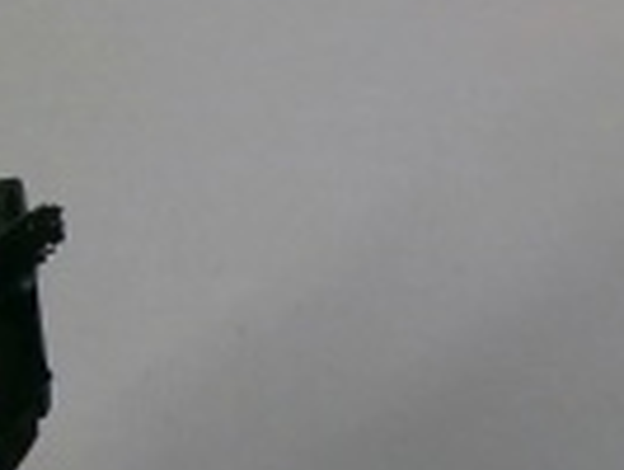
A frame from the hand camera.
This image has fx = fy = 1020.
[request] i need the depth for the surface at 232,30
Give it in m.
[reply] Roughly 0.216 metres.
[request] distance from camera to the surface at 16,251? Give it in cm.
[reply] Roughly 8.6 centimetres.
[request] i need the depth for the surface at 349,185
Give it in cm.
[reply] Roughly 18.9 centimetres.
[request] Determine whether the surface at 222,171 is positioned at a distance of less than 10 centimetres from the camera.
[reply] No.
